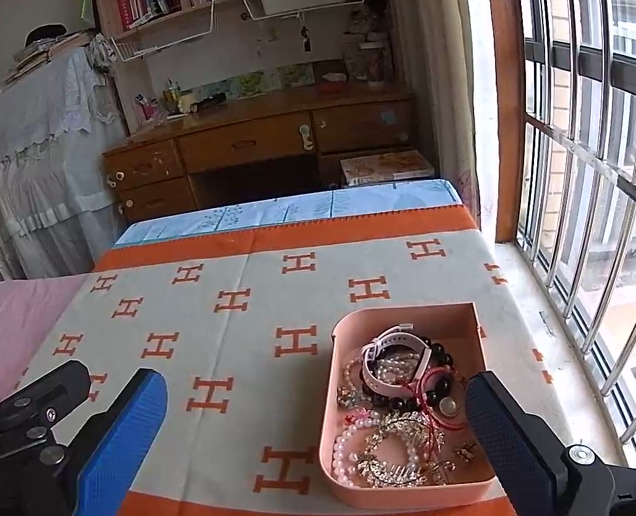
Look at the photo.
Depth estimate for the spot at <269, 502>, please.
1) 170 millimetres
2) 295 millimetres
2)
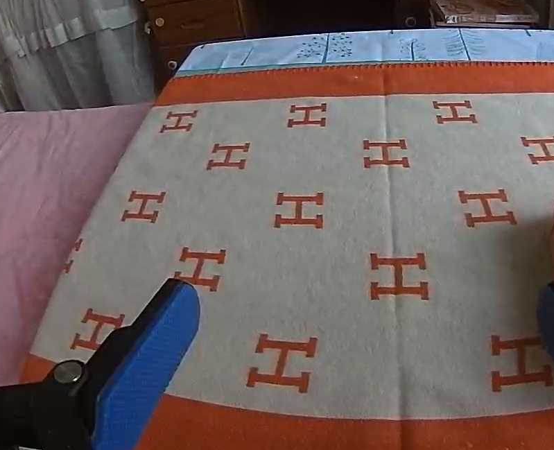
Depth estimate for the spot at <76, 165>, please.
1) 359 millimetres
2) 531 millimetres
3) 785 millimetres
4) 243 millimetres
3)
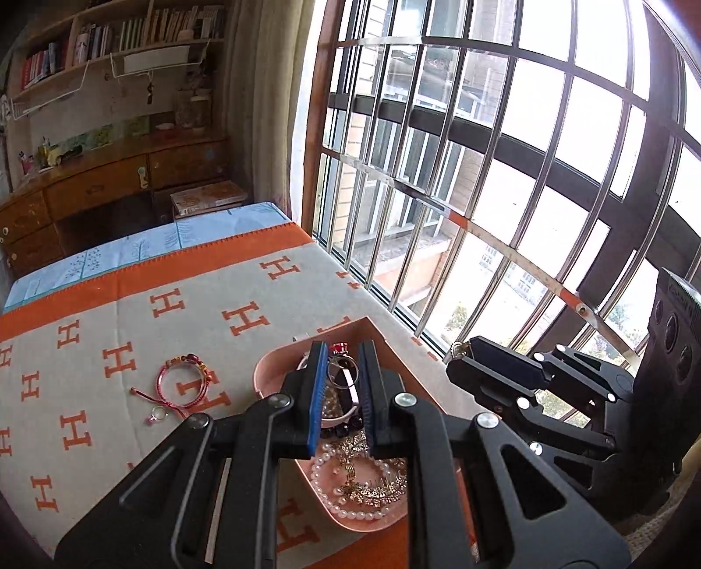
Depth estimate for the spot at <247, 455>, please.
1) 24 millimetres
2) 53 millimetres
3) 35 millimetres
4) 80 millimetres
2)
